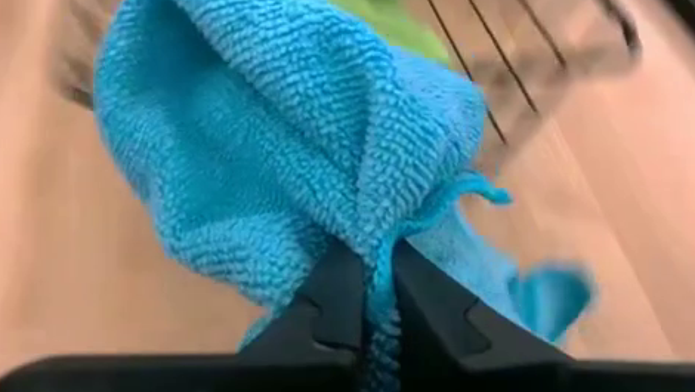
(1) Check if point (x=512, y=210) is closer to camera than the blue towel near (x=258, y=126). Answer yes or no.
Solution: No.
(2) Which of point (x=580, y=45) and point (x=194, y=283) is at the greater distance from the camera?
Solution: point (x=580, y=45)
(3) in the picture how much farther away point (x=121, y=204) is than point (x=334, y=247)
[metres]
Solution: 0.167
